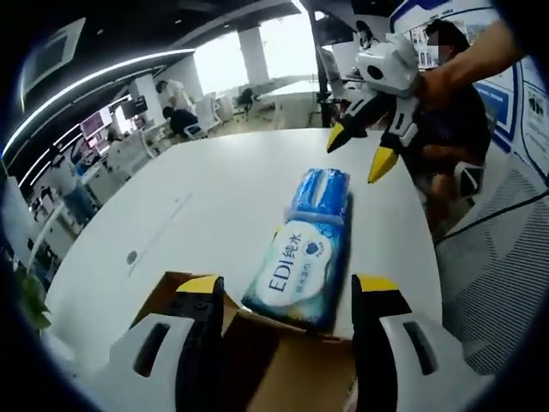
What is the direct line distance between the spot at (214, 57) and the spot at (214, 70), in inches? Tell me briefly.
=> Going straight from the spot at (214, 57) to the spot at (214, 70) covers 17.8 inches.
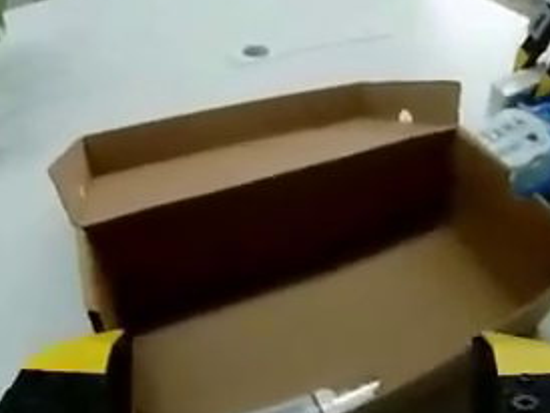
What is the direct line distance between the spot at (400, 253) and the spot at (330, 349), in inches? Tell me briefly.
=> Going straight from the spot at (400, 253) to the spot at (330, 349) covers 4.1 inches.
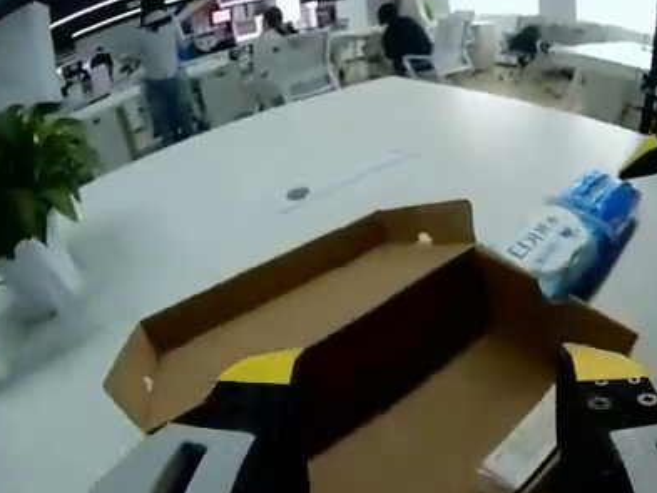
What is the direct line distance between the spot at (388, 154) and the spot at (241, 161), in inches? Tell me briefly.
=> Going straight from the spot at (388, 154) to the spot at (241, 161) covers 12.7 inches.
